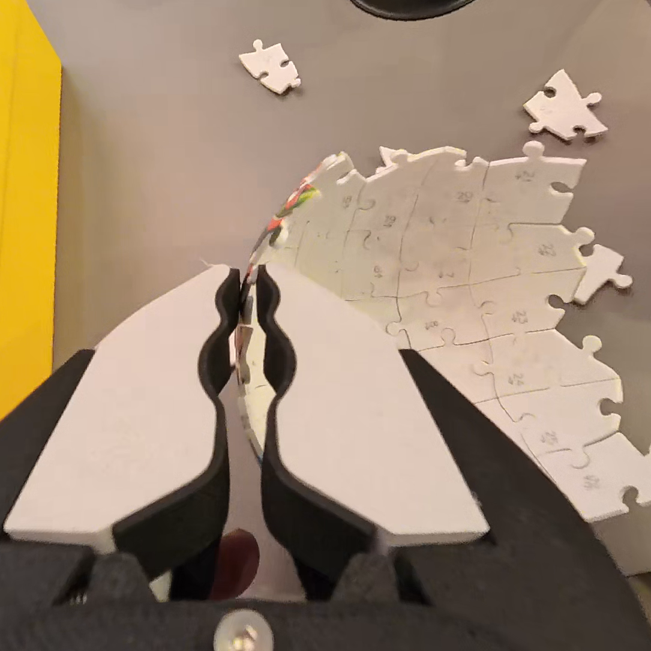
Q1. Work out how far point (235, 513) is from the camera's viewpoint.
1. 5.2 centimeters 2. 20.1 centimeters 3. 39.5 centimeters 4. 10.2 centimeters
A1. 2

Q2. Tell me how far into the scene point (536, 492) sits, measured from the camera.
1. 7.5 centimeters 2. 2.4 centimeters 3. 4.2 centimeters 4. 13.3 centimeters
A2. 1

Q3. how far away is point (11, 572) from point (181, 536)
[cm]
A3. 2.2 centimeters

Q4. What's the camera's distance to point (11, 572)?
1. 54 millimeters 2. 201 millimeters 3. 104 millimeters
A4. 1

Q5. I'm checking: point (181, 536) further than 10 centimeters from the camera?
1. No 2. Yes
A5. 1

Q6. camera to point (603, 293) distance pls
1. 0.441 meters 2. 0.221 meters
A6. 2

